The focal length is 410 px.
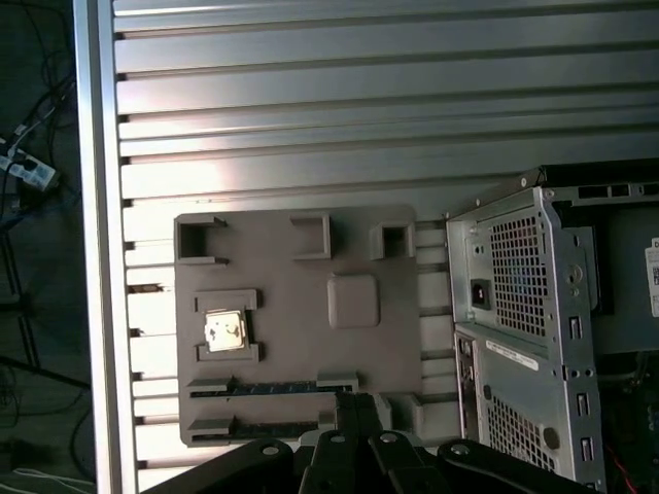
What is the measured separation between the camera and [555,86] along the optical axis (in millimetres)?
386

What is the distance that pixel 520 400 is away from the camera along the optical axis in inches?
9.81

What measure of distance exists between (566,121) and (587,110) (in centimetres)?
2.3

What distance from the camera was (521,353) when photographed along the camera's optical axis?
0.243 m

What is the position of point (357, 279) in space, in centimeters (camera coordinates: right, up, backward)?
(1.6, -1.5, -23.1)

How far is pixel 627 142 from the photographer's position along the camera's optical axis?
385mm

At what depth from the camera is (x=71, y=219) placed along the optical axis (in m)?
1.198

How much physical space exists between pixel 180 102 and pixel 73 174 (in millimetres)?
1039

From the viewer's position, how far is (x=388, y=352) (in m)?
0.368

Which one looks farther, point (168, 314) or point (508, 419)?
point (168, 314)

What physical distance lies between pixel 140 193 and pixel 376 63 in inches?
9.94

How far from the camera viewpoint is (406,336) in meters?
0.369

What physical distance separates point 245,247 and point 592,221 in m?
0.265

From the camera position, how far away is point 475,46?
38.6cm

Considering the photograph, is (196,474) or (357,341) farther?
(357,341)

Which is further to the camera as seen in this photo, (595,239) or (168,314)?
(168,314)

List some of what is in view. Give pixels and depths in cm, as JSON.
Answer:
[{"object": "cpu", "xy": [224, 331], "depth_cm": 35.2}, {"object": "white power strip", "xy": [30, 173], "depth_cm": 117.6}]

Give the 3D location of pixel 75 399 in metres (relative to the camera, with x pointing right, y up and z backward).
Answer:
(-0.745, -0.433, -1.183)
